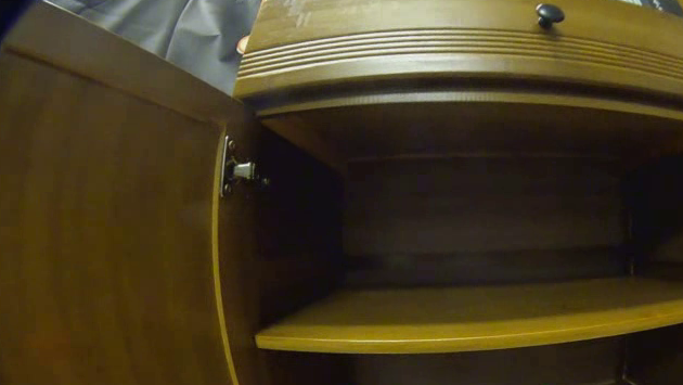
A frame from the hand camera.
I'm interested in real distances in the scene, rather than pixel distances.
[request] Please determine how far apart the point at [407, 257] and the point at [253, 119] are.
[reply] 14.8 in.
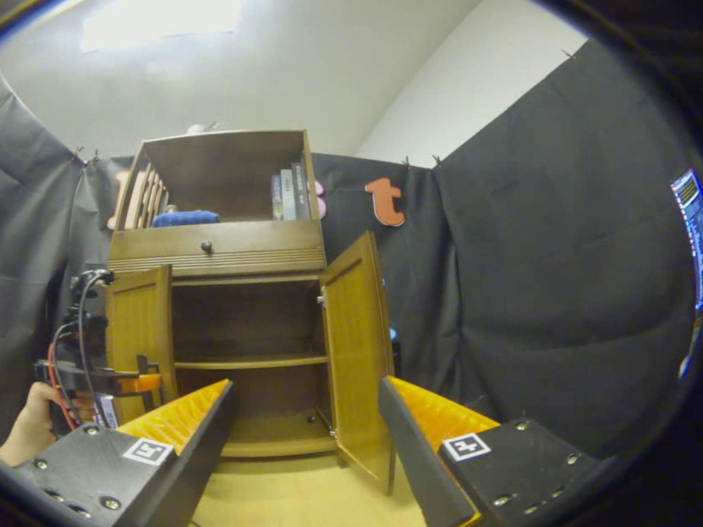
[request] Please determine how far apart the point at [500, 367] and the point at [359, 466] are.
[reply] 31.5 in.
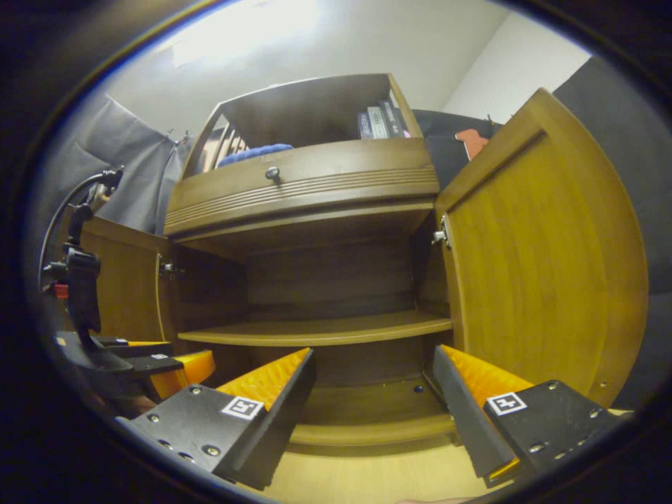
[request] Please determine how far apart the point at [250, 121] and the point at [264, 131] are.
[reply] 3.4 in.
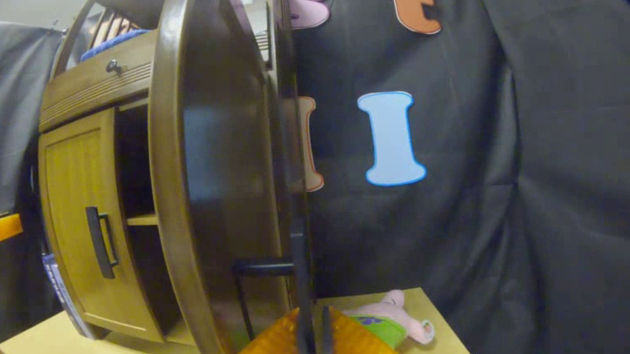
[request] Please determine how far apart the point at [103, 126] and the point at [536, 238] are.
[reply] 44.9 in.
